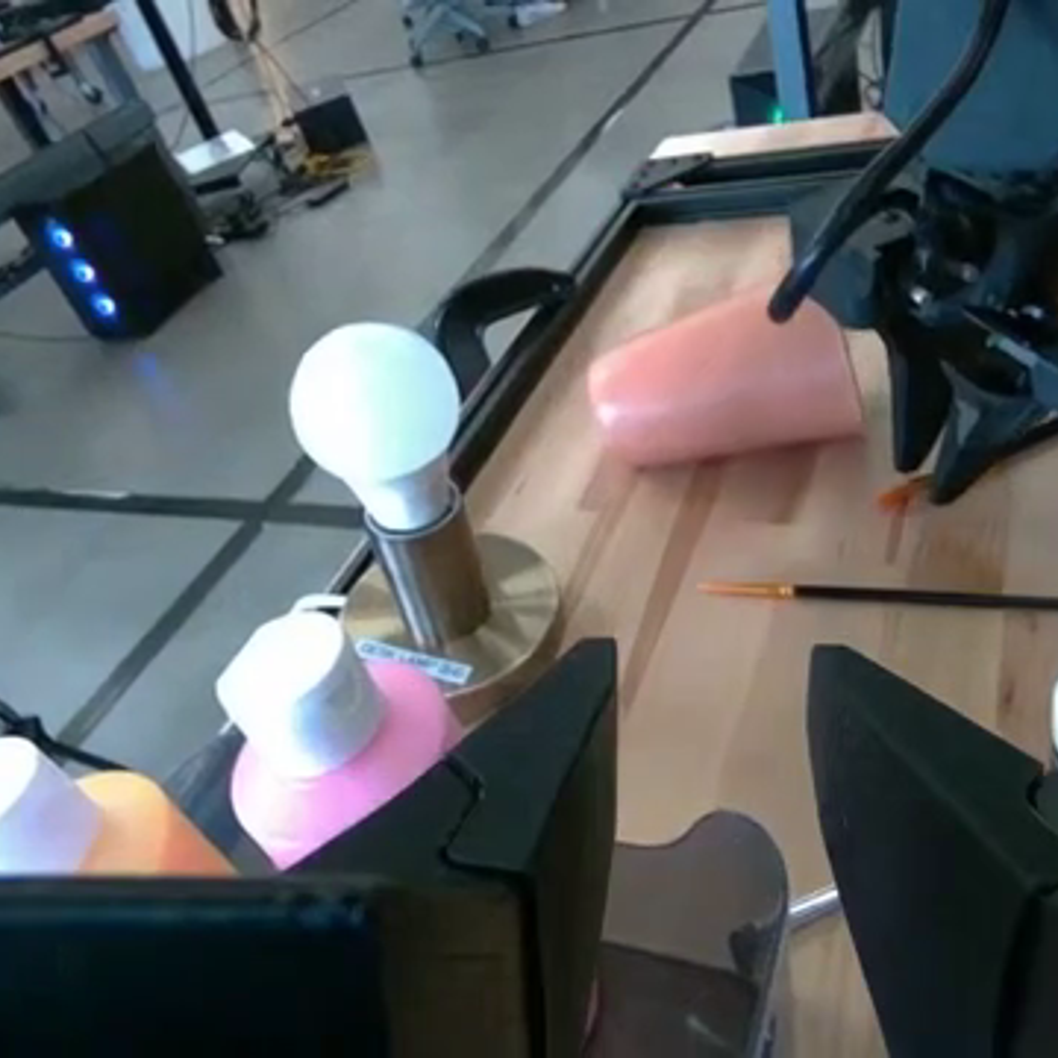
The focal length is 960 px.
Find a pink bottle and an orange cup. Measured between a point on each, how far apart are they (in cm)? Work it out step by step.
Pink bottle: at (348, 724), depth ~ 19.6 cm
Orange cup: at (727, 383), depth ~ 44.9 cm
Difference across the image ~ 15.2 cm
Depth difference = 44.9 - 19.6 = 25.3 cm
Straight-line distance = sqrt(difference across the image**2 + depth difference**2) = sqrt(15.2**2 + 25.3**2) = 29.5 cm
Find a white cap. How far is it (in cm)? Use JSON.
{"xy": [1, 818], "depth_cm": 18.2}
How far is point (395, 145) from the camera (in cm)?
415.7
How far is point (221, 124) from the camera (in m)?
4.362
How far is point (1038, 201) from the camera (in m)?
0.317
